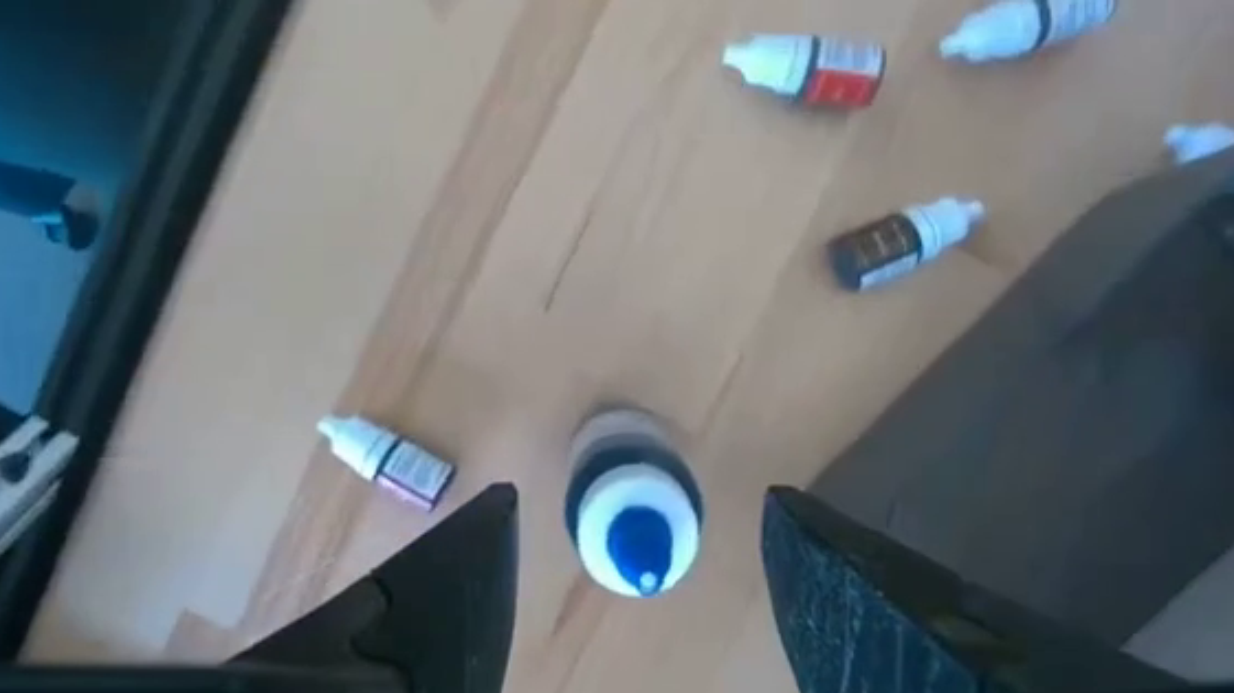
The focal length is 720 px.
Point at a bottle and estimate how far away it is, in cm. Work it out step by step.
Position in the image: (885, 249)
Opposite edges: (834, 271), (984, 209)
Apparent size = √((984 − 834)² + (271 − 209)²) = 162 px
Actual size ≈ 5.1 cm
Depth = focal length × actual size ÷ apparent size = 720 × 5.1 ÷ 162 = 22.7 cm
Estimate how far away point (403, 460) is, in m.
0.239
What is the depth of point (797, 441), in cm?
25.1
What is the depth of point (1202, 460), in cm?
24.8
